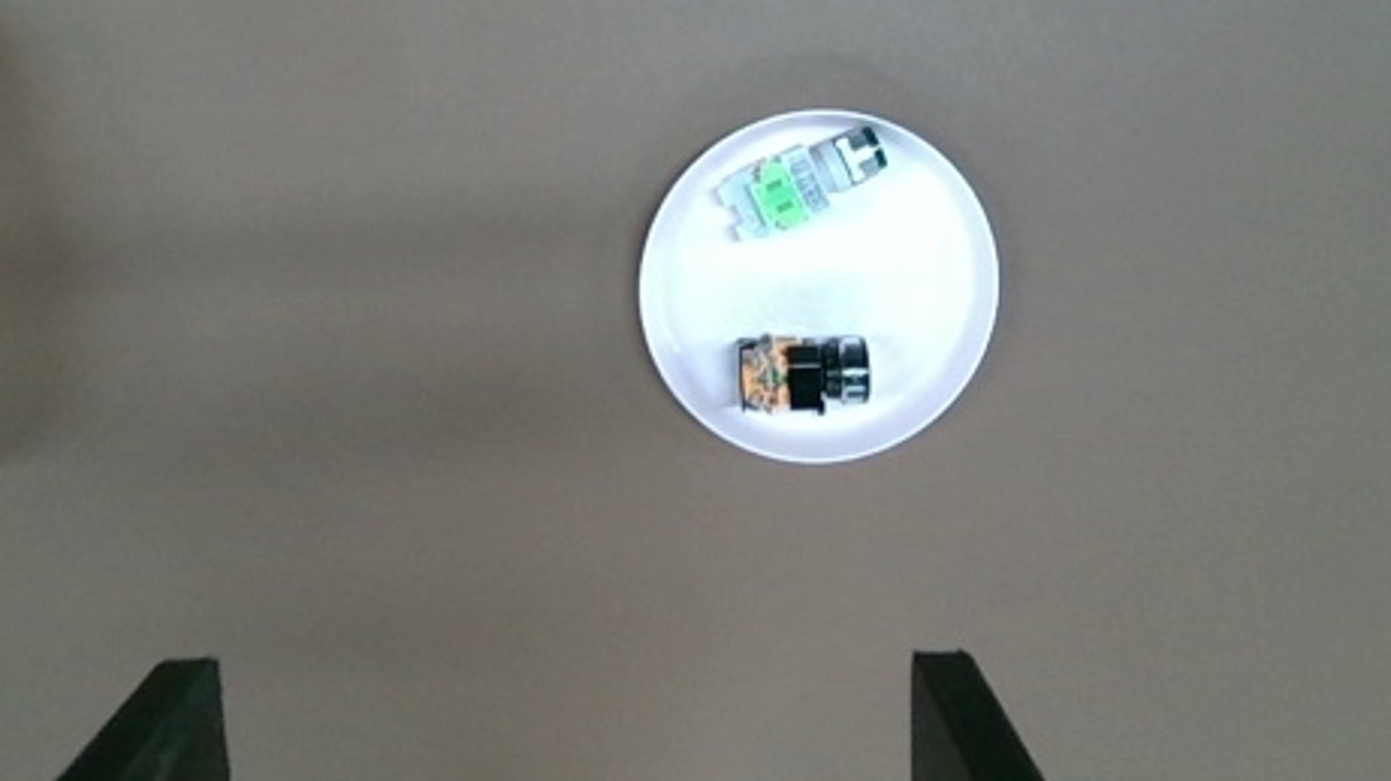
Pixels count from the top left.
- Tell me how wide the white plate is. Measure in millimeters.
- Approximately 183 mm
